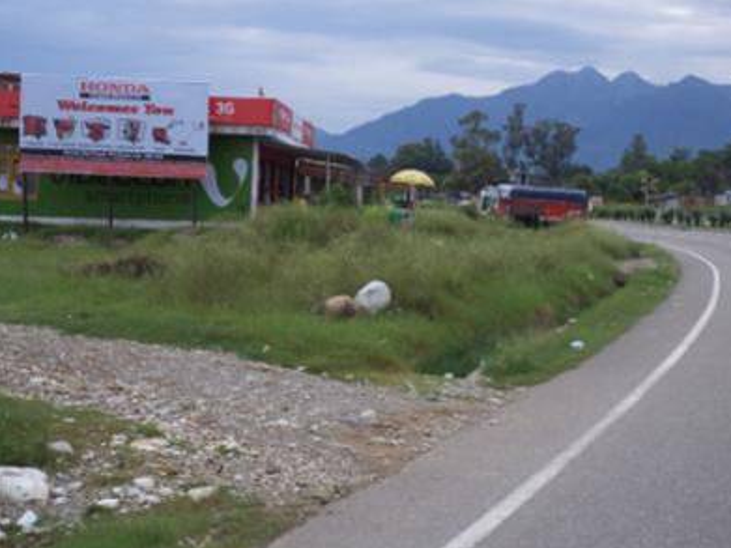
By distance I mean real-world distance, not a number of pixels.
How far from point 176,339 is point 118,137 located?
70.2ft

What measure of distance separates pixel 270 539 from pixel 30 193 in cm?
3239

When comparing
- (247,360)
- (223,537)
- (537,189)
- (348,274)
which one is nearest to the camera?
(223,537)

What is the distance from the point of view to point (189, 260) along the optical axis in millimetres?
18682

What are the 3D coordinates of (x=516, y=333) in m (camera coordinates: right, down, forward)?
(2.50, 0.99, 19.62)

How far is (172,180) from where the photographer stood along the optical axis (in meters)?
36.8

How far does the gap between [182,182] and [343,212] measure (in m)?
12.8

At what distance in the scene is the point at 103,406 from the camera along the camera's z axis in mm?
10554

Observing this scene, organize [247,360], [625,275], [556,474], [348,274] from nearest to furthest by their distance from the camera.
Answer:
1. [556,474]
2. [247,360]
3. [348,274]
4. [625,275]

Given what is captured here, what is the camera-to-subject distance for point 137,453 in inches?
348

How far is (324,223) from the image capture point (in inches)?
946

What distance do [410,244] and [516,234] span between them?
12.6 meters

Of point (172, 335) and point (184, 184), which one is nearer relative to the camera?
point (172, 335)

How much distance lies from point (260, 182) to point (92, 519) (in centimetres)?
3260

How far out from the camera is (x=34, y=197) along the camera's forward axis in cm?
3754

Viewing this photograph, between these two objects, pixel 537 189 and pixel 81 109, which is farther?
pixel 537 189

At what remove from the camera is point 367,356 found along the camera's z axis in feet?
47.1

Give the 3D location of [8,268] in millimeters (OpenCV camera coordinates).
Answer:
(-7170, -119, 24303)

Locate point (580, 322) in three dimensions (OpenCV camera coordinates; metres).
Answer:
(3.71, 0.84, 20.46)

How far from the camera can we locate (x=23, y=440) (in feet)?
28.0

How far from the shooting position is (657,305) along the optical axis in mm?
23185

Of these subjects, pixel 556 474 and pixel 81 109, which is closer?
pixel 556 474

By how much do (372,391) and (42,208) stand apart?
27354 mm
